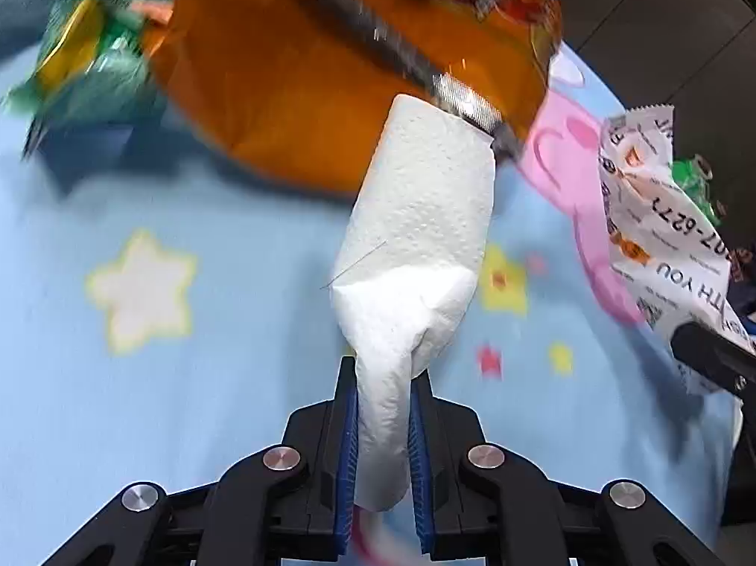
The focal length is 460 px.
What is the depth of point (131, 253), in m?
0.134
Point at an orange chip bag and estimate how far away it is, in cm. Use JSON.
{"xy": [267, 73], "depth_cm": 13.2}
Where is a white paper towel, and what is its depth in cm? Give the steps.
Location: (408, 264)
Edge pixels: (330, 283), (458, 325)
Apparent size = sqrt((458 - 330)^2 + (325 - 283)^2) = 135 px
True size ≈ 3.5 cm
Depth = focal length * true size / apparent size = 460 * 3.5 / 135 = 11.9 cm
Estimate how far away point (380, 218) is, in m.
0.117
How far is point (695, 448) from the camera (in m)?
0.189
